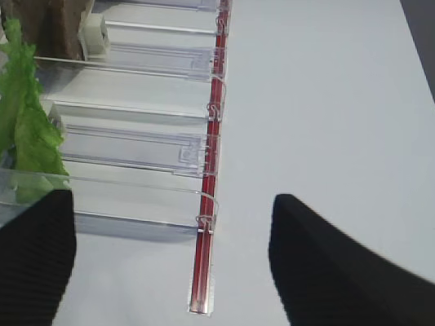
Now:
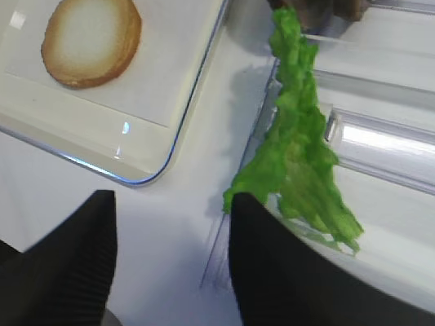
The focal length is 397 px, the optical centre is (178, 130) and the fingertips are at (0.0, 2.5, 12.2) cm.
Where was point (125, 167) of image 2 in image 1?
out of view
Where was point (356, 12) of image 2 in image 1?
[67, 49]
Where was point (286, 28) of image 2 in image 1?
[14, 34]
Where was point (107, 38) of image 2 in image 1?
out of view
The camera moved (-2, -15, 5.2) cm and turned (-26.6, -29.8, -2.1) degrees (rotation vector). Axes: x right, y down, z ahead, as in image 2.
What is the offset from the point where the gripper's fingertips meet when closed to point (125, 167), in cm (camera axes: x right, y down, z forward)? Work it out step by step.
Match in image 1: out of view, so can't triangulate
Depth ≈ 31.3 cm
Right of the camera = (x - centre x) · depth / focal length = (125 - 178) · 31.3 / 397 = -4.2 cm
Down from the camera = (y - centre y) · depth / focal length = (167 - 130) · 31.3 / 397 = 2.9 cm
Offset = (right, down, depth) - fingertips = (-4.2, 2.9, 31.3) - (0.0, 2.5, 12.2) = (-4.2, 0.4, 19.1) cm
Would the fingertips close on that exact spot? no
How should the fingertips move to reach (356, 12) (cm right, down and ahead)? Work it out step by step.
Match in image 1: (67, 49)
Lens distortion: small
Corrected for the turn = (67, 49) rotated by (26.6, 29.8, 2.1) degrees = (289, -185)
Parallax in y = -185 - 12 = -197 px
Pixels from centre = -185 - 130 = -315 px
Depth = (focal length · move down - pixels from centre · move ahead) / parallax = (397 · (-15) - (-315) · 5.2) / (-197) = (-5955 - (-1638)) / (-197) = -4317 / (-197) = 21.9 cm
Right of the camera ≈ 9.7 cm
Down from the camera ≈ -6.4 cm
Offset = (right, down, depth) - fingertips = (9.7, -6.4, 21.9) - (0.0, 2.5, 12.2) = (9.7, -8.9, 9.7) cm
Would the fingertips close on that exact spot? no
